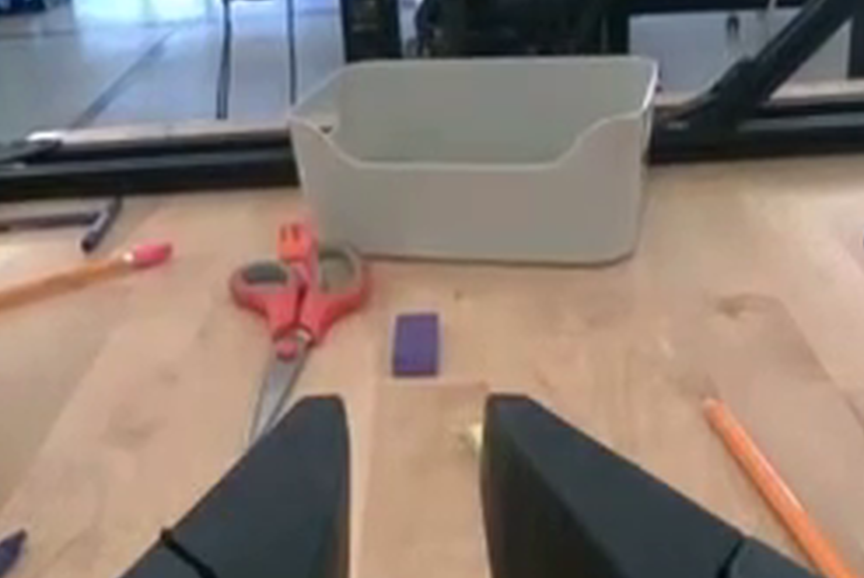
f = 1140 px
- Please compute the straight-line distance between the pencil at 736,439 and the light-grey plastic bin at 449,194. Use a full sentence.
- Going straight from the pencil at 736,439 to the light-grey plastic bin at 449,194 covers 20.9 cm.
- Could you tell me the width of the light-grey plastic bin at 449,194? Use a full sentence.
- The estimated width of the light-grey plastic bin at 449,194 is 17.4 cm.
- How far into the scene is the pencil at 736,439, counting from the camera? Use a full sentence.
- By my estimate, the pencil at 736,439 is 41.9 cm from the camera.
